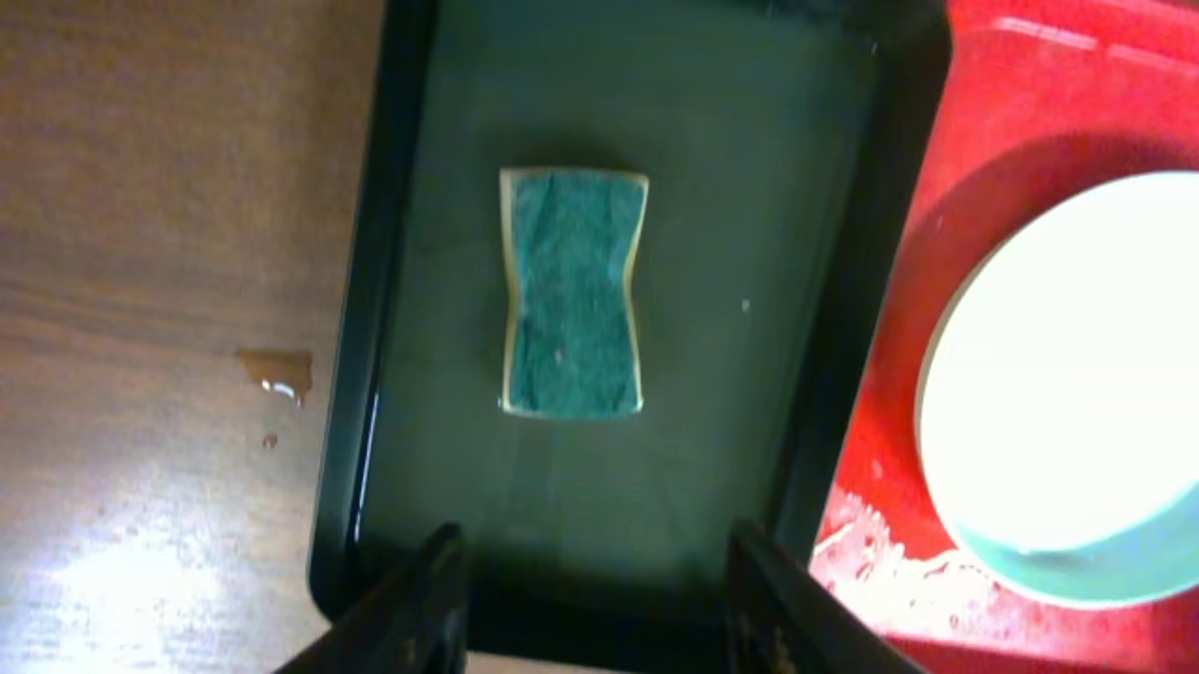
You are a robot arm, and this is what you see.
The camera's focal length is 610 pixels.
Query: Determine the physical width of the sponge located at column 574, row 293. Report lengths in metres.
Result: Approximately 0.045 metres.
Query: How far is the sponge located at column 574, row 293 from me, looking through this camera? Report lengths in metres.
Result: Somewhere near 0.224 metres.
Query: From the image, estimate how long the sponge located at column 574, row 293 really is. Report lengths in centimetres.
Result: around 9.2 centimetres
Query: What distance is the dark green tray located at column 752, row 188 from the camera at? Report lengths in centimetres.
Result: Close to 24.6 centimetres.
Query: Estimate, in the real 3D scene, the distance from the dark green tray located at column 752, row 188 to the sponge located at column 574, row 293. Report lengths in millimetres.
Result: About 87 millimetres.
